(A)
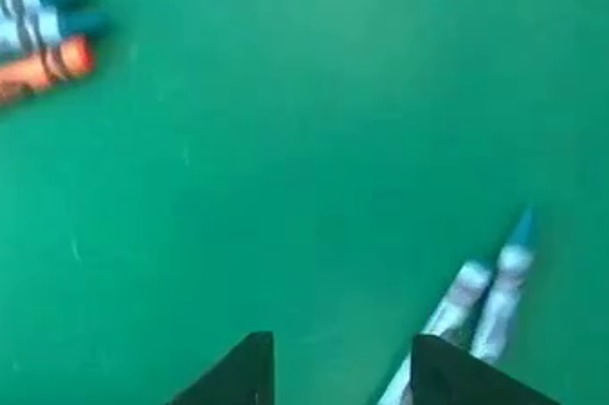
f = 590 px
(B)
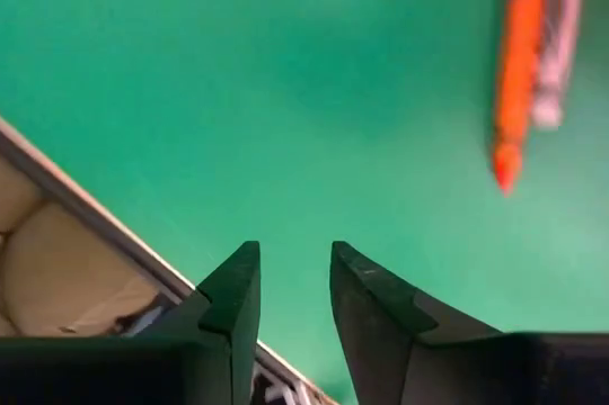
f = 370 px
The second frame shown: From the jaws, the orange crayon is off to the right as seen in the photo.
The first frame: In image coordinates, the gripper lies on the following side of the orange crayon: right.
